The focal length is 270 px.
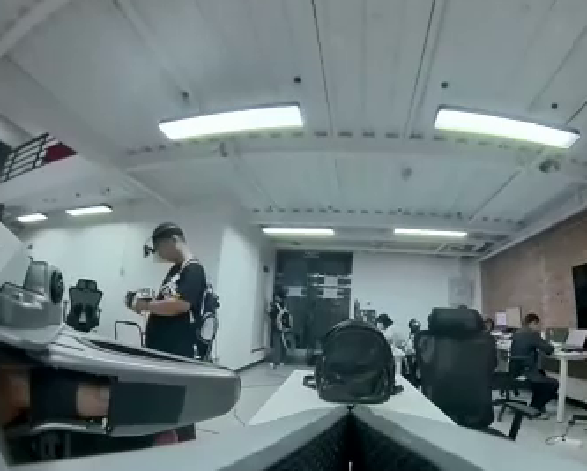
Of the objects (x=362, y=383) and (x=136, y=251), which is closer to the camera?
(x=362, y=383)

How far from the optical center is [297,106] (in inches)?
71.96

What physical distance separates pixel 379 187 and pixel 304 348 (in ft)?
10.420

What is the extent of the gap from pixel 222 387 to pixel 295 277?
512.3 cm

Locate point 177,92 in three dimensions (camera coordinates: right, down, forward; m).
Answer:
(-1.074, -1.291, 2.317)

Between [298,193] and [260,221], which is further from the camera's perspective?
[260,221]

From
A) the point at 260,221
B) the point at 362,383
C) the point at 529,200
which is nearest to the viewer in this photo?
the point at 362,383

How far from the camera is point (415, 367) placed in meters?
2.371

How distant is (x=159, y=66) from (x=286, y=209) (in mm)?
3018

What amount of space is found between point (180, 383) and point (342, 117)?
2.641 metres

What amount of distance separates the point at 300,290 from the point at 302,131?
10.464 feet

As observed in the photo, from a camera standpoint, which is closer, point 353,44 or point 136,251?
point 353,44

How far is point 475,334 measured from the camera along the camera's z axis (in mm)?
1262

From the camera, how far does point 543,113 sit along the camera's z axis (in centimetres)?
162.8

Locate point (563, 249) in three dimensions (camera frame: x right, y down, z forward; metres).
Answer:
(3.607, 0.052, 2.494)

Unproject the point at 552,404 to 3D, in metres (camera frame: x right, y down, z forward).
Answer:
(2.972, 1.927, 1.789)

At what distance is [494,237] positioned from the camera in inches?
161.44

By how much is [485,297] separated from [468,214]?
2.160 m

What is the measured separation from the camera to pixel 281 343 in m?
4.885

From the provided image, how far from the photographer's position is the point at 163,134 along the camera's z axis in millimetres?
2941

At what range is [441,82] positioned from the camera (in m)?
1.778

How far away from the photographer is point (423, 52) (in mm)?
1590

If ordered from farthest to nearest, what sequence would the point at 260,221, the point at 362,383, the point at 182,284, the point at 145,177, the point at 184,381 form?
the point at 260,221 → the point at 145,177 → the point at 182,284 → the point at 362,383 → the point at 184,381
